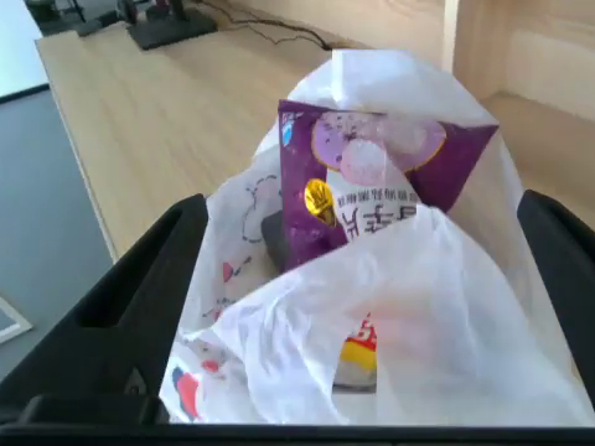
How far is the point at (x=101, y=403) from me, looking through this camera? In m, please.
0.063 metres
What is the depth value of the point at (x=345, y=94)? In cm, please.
25.7 centimetres
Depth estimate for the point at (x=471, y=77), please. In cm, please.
44.0 centimetres
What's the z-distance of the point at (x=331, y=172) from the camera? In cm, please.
20.6 centimetres
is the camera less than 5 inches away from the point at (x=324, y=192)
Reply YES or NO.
NO
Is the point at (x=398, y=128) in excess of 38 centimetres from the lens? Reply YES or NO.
NO
